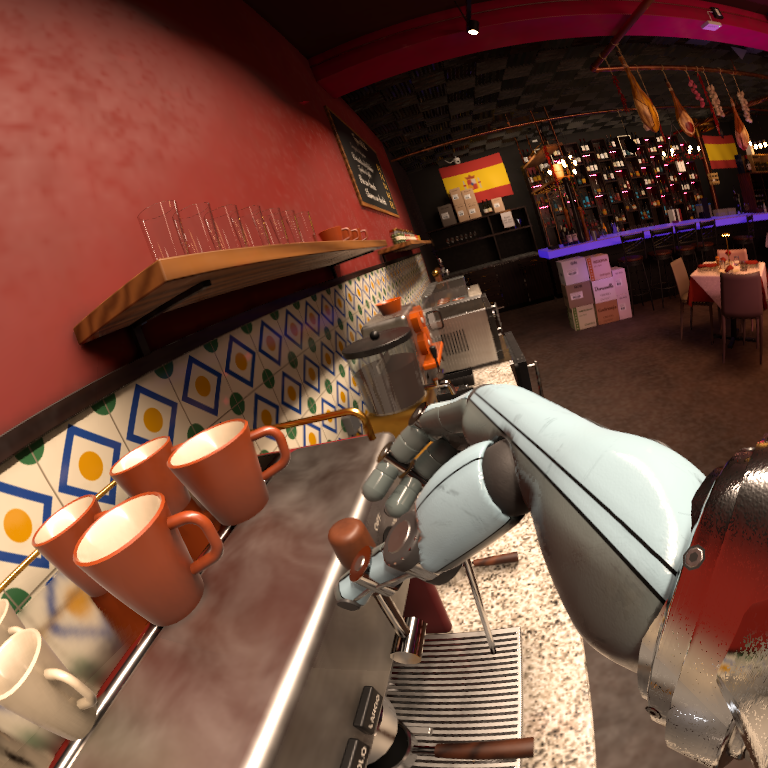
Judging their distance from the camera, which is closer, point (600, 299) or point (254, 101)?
point (254, 101)

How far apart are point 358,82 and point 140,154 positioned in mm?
2451

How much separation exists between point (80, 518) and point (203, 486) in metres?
0.119

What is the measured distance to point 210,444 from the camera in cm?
32.6

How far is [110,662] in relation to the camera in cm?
14.8

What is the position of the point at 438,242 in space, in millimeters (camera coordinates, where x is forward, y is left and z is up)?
(6832, -1083, 2812)

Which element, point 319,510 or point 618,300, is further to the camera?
point 618,300

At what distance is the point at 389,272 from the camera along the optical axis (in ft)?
8.282

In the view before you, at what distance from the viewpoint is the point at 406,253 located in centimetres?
353.5

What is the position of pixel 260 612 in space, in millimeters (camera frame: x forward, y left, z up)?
(184, 75, -139)

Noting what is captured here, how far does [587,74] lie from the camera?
8.663 feet

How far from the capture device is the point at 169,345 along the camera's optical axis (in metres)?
0.590

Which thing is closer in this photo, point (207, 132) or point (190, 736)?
point (190, 736)

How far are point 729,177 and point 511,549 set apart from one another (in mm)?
9842

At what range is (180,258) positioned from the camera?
369 mm

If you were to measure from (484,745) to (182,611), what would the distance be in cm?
28.7

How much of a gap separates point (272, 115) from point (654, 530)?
173.6 cm

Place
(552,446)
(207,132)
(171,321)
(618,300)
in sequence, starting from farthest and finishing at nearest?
(618,300), (207,132), (171,321), (552,446)

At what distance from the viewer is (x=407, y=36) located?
171.6 centimetres

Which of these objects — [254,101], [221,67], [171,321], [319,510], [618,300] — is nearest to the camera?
[319,510]

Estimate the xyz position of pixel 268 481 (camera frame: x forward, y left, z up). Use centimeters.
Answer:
(36.1, 12.1, -10.2)

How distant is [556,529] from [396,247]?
2.431m

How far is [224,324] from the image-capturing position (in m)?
0.756
